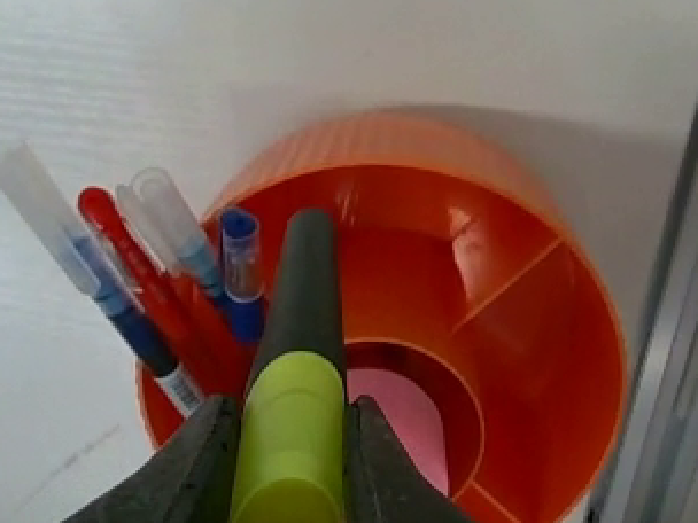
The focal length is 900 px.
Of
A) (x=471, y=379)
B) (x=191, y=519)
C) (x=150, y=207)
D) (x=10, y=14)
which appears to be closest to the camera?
(x=191, y=519)

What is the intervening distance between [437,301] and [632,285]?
12.3 centimetres

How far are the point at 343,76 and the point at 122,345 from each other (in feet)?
0.480

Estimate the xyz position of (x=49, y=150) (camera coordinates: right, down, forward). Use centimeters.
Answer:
(-11.7, -4.3, 35.0)

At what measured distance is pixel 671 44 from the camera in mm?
326

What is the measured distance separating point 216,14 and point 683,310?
21.9cm

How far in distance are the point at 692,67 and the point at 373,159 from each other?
14.5 centimetres

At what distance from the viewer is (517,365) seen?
0.336 m

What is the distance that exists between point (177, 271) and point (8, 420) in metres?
0.190

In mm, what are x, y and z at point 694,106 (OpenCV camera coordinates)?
(126, -56, 333)

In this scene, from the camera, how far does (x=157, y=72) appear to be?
0.338 metres

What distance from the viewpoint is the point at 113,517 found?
0.296ft

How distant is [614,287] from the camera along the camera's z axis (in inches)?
14.20

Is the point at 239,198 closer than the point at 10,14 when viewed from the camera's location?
Yes

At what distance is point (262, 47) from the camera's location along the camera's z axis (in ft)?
1.091

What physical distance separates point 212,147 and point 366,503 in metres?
0.266

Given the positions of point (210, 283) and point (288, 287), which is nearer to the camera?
point (288, 287)

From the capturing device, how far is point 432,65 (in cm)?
33.2

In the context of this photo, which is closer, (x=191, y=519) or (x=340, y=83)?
(x=191, y=519)

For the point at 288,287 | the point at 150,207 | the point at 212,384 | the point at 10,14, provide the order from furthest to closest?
the point at 10,14, the point at 212,384, the point at 150,207, the point at 288,287

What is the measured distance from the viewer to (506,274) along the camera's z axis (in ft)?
0.886

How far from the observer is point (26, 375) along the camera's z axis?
0.387 meters

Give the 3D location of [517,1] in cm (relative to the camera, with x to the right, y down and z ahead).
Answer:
(5.9, -9.2, 32.3)
